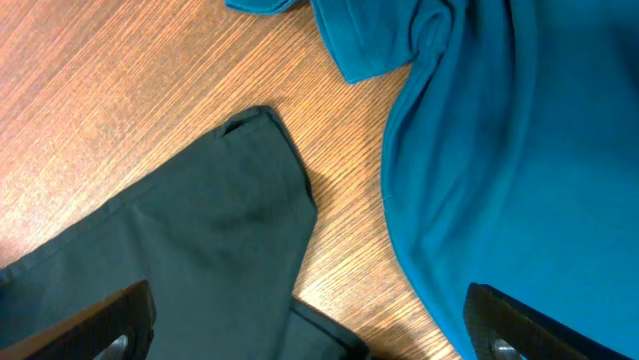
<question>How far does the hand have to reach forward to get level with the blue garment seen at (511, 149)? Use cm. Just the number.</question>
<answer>12.8</answer>
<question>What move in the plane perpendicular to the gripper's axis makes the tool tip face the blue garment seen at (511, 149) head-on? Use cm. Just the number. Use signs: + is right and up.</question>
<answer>12.6, 0.1</answer>
